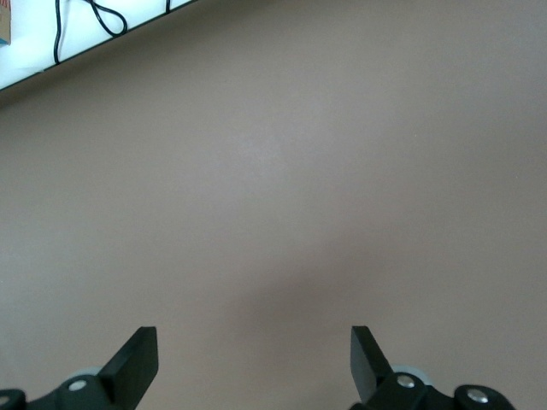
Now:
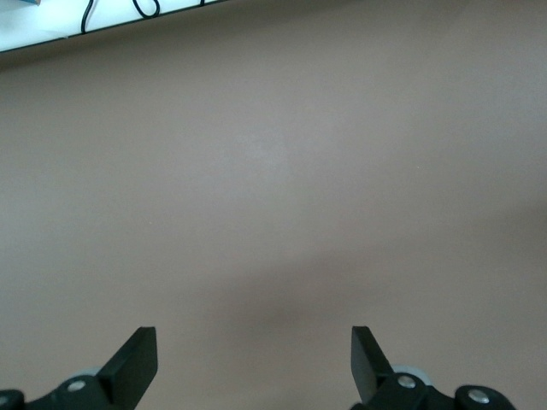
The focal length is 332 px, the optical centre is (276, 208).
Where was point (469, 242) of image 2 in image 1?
[483, 202]
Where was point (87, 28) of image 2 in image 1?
[60, 58]
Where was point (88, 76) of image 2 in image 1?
[70, 105]
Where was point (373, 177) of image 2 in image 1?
[371, 154]
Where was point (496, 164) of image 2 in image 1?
[497, 117]
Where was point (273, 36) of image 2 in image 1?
[245, 29]
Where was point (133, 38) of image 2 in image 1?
[107, 59]
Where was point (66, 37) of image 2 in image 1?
[42, 71]
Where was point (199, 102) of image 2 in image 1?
[182, 110]
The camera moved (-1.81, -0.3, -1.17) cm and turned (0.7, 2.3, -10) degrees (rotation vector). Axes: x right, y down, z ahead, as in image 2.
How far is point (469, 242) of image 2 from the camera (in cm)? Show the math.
Same point in image 1: (483, 202)
Lens distortion: small
Without the rotation = (483, 202) rotated by (-0.7, -2.3, 10) degrees = (463, 240)
Parallax in x = 463 - 469 = -6 px, too small to triangulate
Depth ≈ 57.3 cm
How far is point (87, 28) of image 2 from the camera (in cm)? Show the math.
Same point in image 1: (60, 58)
Lens distortion: small
Without the rotation = (60, 58) rotated by (-0.7, -2.3, 10) degrees = (72, 22)
Parallax in x = 72 - 87 = -15 px
Pixels from centre = 72 - 276 = -204 px
Depth = (focal length · move right - pixels from centre · move ahead) / parallax = (332 · (-1.81) - (-204) · (-1.17)) / (-15) = (-600.92 - 238.68) / (-15) = -839.6 / (-15) = 56.0 cm
